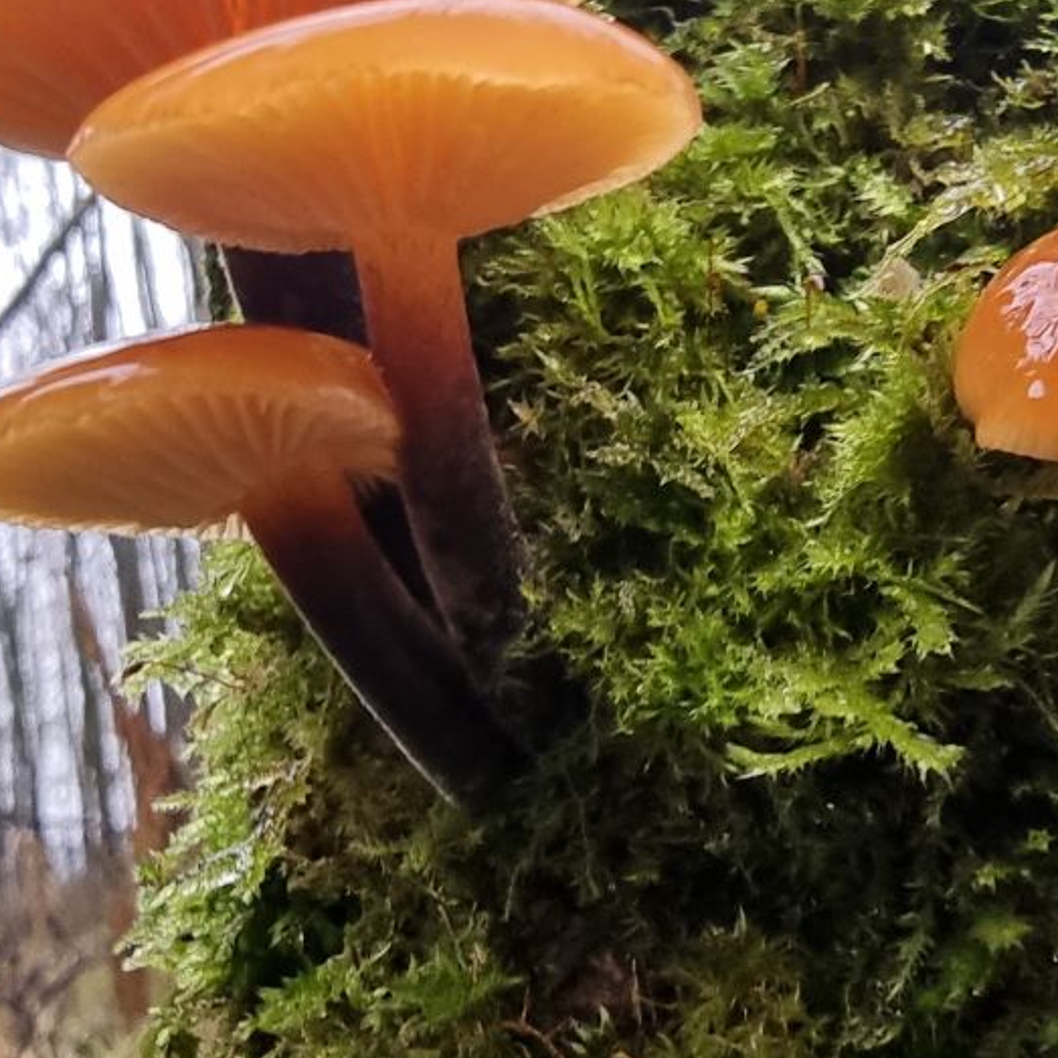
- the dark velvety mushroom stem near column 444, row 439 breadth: 0.6 cm
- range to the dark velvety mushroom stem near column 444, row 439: 12.1 cm
